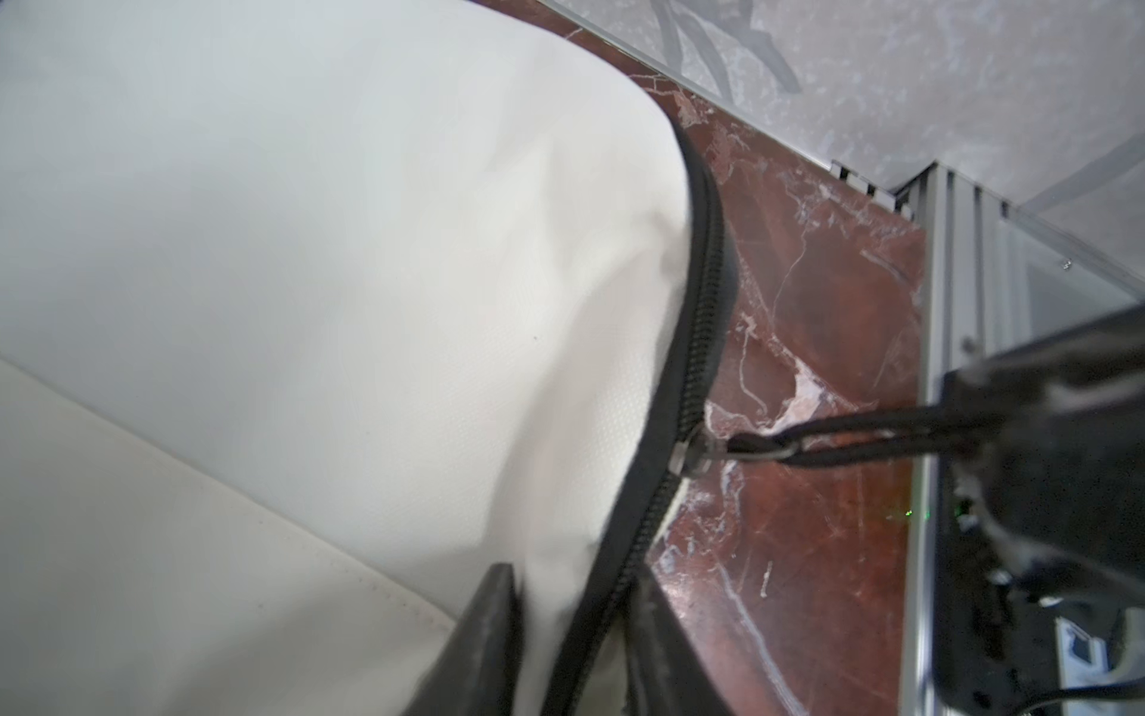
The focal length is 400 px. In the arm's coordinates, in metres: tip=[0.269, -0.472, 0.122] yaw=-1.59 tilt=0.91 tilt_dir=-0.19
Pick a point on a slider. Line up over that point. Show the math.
Slider: pixel (690, 456)
Going straight down, the gripper lands at: (570, 583)
Gap right in the image ~ 0.020 m
Gap up in the image ~ 0.022 m
Image right, in the arm's axes = (cos(yaw), sin(yaw)) = (cos(-1.59), sin(-1.59)) = (-0.019, -1.000)
Image up, in the arm's axes = (-sin(yaw), cos(yaw)) = (1.000, -0.019)
Move = gap right * image right + gap up * image up = 0.020 * (-0.019, -1.000) + 0.022 * (1.000, -0.019) = (0.022, -0.020) m
Target = tip + move = (0.269, -0.472) + (0.022, -0.020) = (0.291, -0.492) m
Length of the move = sqrt(0.022**2 + (-0.020)**2) = 0.030 m
Lined up before the move (within 0.02 m)? 0.030 >= 0.02, so no
